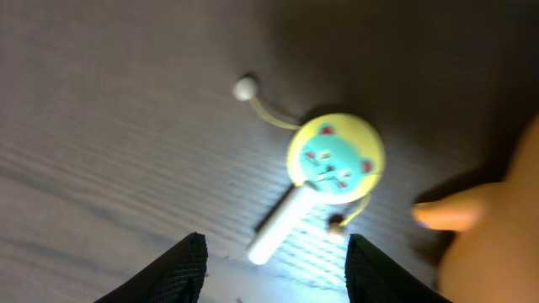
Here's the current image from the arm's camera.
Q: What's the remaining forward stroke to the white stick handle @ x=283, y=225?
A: 5.7 centimeters
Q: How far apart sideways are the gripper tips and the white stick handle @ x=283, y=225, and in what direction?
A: 0.7 centimeters to the right
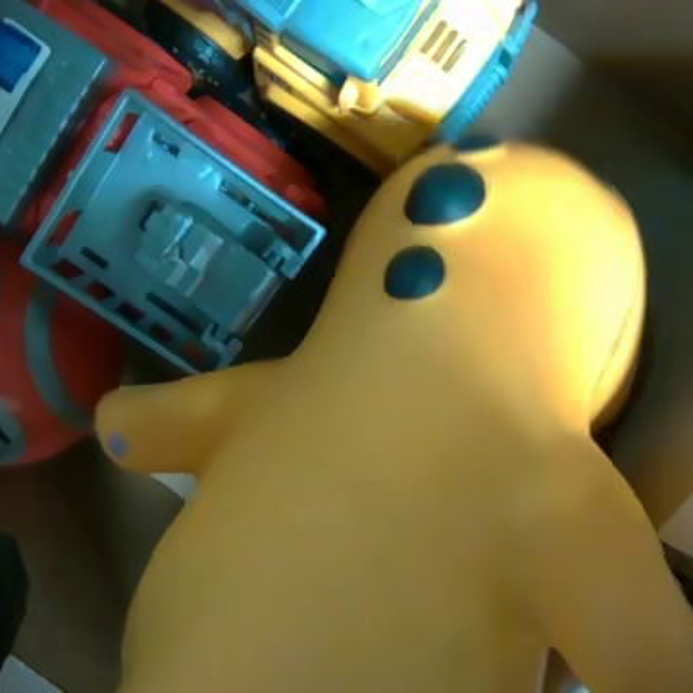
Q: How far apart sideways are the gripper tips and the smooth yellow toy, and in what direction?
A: 2.2 centimeters to the right
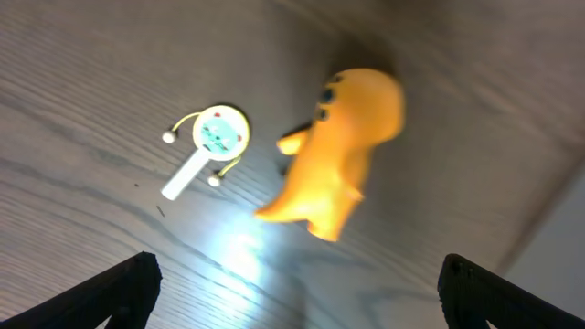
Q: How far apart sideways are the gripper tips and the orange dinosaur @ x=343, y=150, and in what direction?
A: 3.6 centimeters to the right
